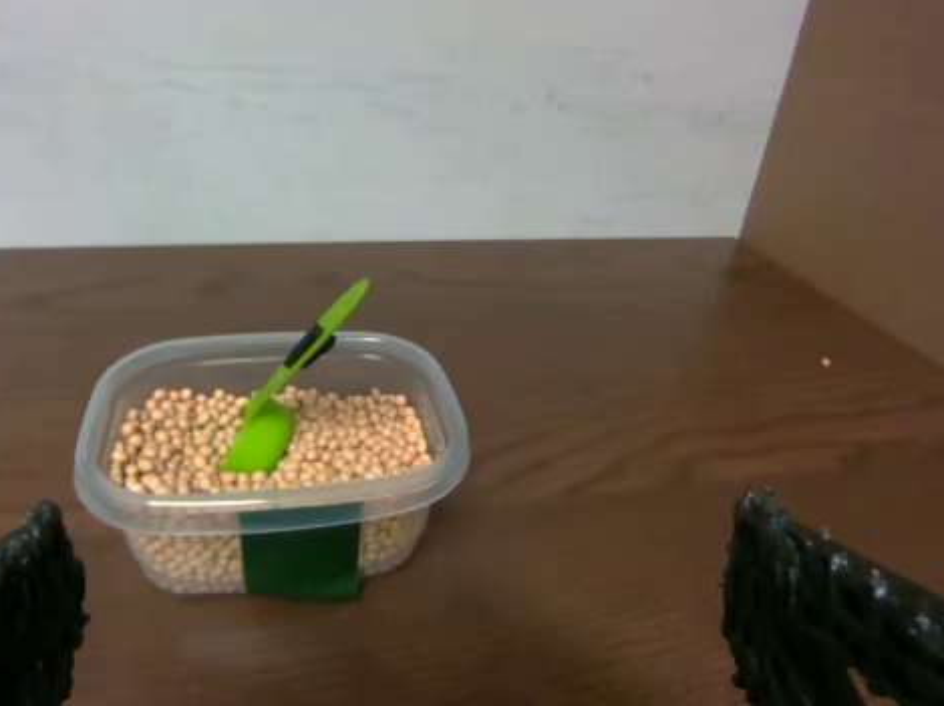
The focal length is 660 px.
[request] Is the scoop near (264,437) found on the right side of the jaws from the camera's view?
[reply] No
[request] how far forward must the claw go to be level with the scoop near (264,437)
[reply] Approximately 7.2 inches.
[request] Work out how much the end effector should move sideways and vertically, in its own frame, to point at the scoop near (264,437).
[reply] 2.3 inches to the left; 3.7 inches down.
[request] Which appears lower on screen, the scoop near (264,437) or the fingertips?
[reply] The fingertips.
